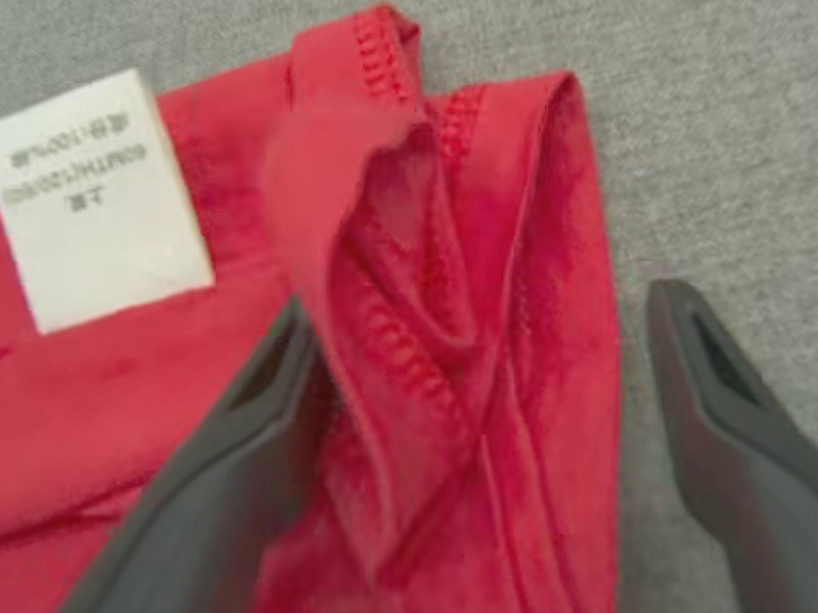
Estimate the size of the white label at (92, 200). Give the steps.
True span ≈ 3.4 cm
Opposite edges: (59, 95), (127, 306)
Span in the image = √((127 − 59)² + (306 − 95)²) = 222 px
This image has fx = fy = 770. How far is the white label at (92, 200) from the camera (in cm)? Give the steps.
Distance from the camera = focal length × true span / span in the image = 770 × 3.4 / 222 = 11.8 cm
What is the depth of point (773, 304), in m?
0.098
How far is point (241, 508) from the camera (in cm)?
7.5
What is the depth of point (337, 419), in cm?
9.7
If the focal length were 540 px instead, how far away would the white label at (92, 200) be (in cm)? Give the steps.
Distance from the camera = focal length × true span / span in the image = 540 × 3.4 / 222 = 8.3 cm
